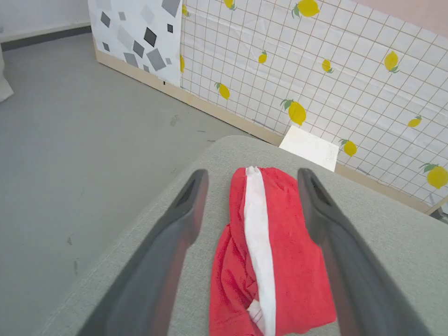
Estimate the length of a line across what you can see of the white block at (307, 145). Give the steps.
Actual size ≈ 21.7 cm
Edges: (285, 135), (337, 159)
Apparent size = √((337 - 285)² + (159 - 135)²) = 57 px
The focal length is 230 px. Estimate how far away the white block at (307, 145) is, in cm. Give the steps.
Distance = focal length × actual size / apparent size = 230 × 21.7 / 57 = 87.6 cm
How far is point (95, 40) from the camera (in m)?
1.16
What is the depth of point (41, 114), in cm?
90.7
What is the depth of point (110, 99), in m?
1.07
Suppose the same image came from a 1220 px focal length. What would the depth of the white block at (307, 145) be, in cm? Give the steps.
Distance = focal length × actual size / apparent size = 1220 × 21.7 / 57 = 464.5 cm
